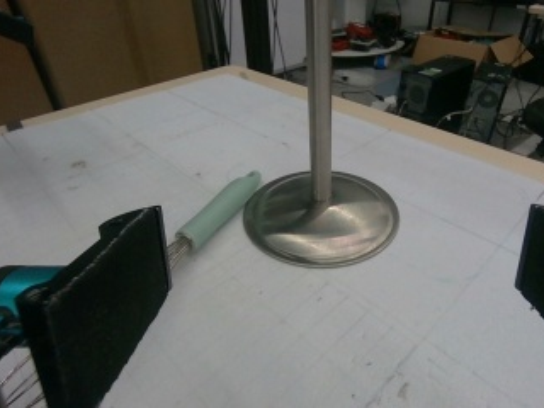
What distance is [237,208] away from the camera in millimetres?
351

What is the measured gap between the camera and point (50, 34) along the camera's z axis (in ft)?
5.456

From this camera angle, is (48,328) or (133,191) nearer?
(48,328)

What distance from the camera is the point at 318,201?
34.6 cm

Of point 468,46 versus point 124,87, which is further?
point 468,46

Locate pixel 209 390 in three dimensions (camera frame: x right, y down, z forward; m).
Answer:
(-0.036, 0.109, 0.219)

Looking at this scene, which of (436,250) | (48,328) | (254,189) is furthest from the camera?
(254,189)

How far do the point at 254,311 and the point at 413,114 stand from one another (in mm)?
1621

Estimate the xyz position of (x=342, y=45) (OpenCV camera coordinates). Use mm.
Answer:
(531, -1189, 2722)

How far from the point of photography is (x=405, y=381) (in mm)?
210

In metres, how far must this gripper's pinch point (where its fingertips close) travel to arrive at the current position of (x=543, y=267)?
0.055

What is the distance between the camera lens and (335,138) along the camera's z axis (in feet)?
1.553

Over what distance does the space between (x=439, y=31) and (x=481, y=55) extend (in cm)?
49.2

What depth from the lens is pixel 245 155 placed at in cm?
45.5

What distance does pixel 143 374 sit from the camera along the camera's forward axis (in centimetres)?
23.3

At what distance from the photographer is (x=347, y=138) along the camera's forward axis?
1.541 feet

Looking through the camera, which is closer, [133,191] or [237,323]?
[237,323]

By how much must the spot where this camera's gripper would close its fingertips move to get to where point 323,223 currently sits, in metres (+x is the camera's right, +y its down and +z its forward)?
(0.028, 0.011, 0.215)

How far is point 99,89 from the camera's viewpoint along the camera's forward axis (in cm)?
186.7

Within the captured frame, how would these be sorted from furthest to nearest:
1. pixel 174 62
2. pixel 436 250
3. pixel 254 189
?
1. pixel 174 62
2. pixel 254 189
3. pixel 436 250

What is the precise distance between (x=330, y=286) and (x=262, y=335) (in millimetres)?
64

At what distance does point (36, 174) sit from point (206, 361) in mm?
348

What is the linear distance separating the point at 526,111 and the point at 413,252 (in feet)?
3.164

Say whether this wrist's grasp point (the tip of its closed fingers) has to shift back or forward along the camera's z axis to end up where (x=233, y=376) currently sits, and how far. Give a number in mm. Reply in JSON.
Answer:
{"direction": "forward", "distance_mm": 114}

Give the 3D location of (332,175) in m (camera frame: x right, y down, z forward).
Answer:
(0.065, -0.030, 0.389)

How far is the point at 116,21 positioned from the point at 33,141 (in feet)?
5.037

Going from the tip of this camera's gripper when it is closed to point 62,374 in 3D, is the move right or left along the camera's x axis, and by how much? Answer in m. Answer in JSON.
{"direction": "left", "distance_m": 0.049}
